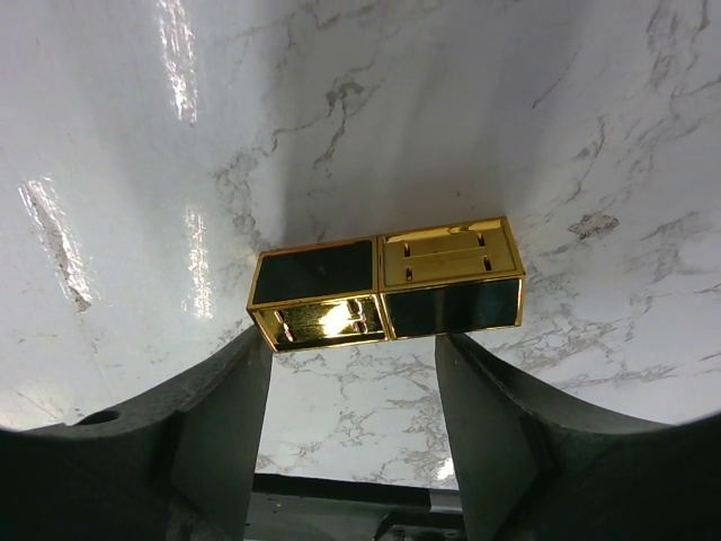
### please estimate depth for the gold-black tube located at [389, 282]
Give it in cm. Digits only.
11.7

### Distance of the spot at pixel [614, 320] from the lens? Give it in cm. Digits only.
15.7

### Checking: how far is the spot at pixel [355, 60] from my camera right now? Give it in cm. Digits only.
9.4

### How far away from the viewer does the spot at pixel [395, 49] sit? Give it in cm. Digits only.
9.2

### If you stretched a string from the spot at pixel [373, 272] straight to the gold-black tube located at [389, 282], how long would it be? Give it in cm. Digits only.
0.6

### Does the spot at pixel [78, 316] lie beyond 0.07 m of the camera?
yes

